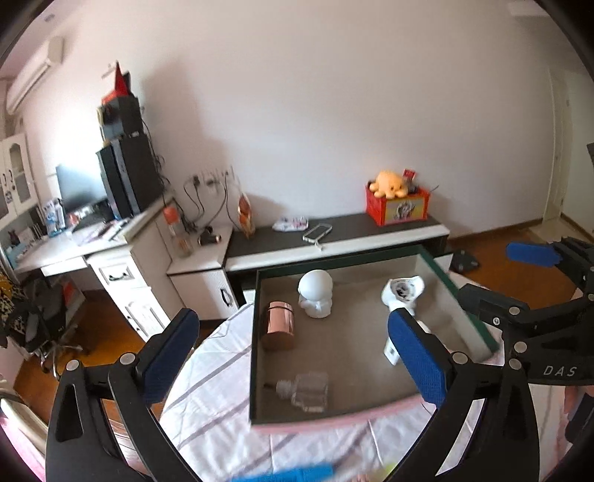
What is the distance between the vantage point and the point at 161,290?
92.1cm

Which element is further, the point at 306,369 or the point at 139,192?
the point at 139,192

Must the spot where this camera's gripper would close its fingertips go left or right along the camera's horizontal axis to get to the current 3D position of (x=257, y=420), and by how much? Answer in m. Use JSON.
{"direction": "left", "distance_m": 0.031}

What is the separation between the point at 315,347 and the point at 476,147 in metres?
1.78

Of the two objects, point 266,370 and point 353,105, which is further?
point 353,105

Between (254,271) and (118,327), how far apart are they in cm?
118.2

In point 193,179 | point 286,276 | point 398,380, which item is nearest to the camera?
point 398,380

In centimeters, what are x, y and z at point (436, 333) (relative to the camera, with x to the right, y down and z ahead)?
(20.2, 12.4, 25.4)

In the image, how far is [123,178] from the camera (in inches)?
30.67

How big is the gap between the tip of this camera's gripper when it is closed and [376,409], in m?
0.14

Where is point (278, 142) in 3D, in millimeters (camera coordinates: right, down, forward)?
(-66, -524, 1101)

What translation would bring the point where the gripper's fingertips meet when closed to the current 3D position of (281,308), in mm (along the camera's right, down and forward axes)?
(-12, 51, 165)

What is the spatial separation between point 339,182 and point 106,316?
196.7cm

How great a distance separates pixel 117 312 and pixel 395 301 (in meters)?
1.88

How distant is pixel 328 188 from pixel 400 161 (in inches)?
19.04

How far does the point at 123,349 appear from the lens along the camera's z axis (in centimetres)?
105.4

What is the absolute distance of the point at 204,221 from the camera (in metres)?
1.26

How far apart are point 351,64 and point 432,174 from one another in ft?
2.79

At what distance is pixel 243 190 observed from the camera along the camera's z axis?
121.1cm

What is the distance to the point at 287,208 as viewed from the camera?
1.29 meters

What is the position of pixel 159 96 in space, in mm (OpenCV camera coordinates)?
(-709, -790, 888)

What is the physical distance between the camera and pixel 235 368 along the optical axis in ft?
0.86

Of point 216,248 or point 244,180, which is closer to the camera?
point 216,248

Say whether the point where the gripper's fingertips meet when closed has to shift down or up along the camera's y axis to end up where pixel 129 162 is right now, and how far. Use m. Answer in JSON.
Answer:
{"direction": "up", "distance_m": 0.395}

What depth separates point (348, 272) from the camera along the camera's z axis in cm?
36.3

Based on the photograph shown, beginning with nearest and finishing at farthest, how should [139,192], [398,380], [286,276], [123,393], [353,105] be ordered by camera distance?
[123,393], [398,380], [286,276], [139,192], [353,105]

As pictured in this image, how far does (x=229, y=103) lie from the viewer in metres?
0.97
